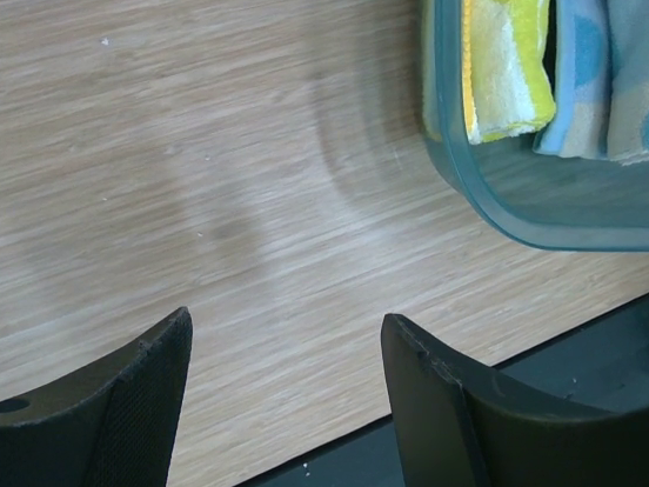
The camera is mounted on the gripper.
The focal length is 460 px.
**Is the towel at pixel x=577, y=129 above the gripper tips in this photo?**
Yes.

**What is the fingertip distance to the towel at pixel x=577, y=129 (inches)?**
Distance is 9.6 inches.

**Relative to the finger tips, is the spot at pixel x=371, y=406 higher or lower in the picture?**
In the picture, the spot at pixel x=371, y=406 appears lower than the finger tips.

